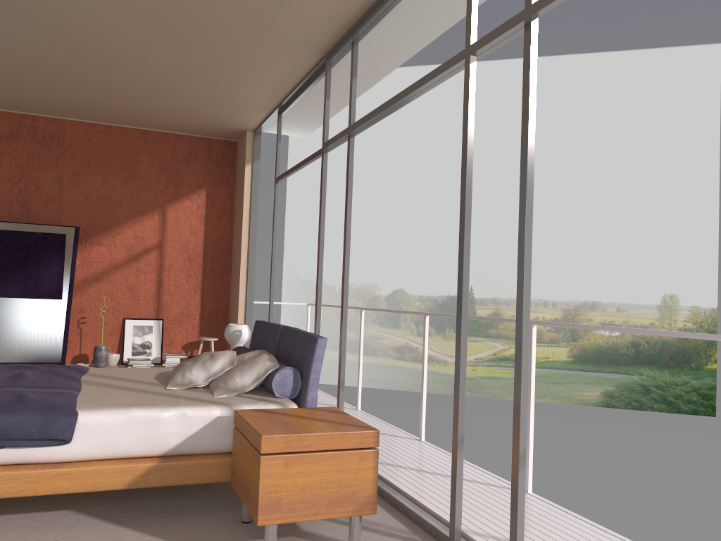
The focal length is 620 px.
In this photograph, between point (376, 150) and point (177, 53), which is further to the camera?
point (376, 150)

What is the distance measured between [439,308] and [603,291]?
19.3 feet

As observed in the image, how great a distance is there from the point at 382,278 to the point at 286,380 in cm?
2090

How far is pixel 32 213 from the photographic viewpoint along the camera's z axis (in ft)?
23.6

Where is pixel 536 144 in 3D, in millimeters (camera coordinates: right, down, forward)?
(6508, -4663, 23039)

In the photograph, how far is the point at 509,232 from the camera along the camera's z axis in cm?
2317

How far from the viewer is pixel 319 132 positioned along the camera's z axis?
84.3 feet

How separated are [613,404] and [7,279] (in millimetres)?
20191

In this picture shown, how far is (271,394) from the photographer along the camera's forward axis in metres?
3.79

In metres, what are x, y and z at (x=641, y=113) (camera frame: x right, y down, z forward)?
(9.90, -5.53, 22.03)

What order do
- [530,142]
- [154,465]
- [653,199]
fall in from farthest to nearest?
1. [653,199]
2. [154,465]
3. [530,142]

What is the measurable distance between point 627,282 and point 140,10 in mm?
20685

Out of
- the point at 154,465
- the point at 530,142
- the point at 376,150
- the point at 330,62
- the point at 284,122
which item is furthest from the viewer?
the point at 376,150

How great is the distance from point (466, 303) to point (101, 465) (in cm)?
196

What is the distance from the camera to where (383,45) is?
4896 mm

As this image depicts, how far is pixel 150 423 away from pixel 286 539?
91 cm

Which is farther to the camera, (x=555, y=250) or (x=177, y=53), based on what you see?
(x=555, y=250)

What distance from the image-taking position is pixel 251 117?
7.03m

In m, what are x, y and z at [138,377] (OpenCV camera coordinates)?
(-1.54, 0.74, 4.33)

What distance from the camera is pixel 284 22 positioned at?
455cm

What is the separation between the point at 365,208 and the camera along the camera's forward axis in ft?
81.8

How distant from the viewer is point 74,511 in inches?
129

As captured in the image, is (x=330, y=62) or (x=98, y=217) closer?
(x=330, y=62)
